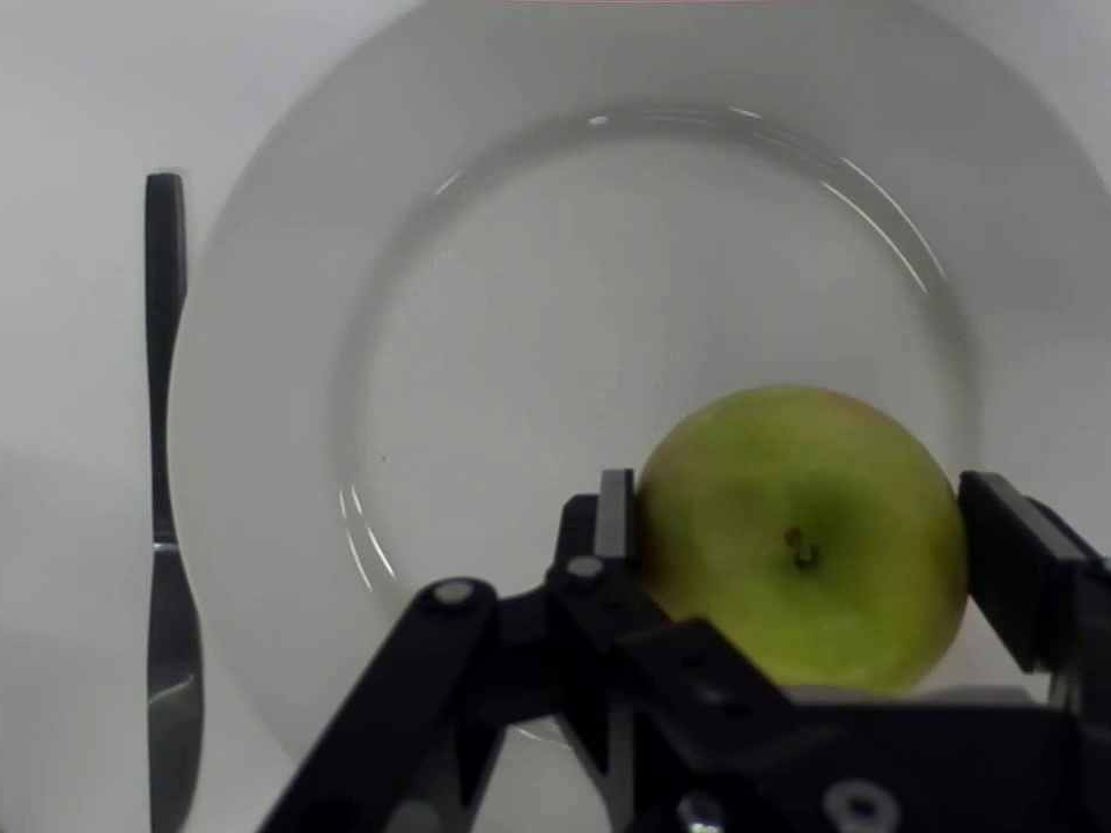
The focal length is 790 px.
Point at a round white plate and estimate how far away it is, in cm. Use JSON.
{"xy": [597, 212], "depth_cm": 22.2}
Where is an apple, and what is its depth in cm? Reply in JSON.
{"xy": [797, 513], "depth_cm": 14.7}
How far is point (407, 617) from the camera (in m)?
0.11
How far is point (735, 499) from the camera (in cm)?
14.8
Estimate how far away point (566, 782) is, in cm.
21.2
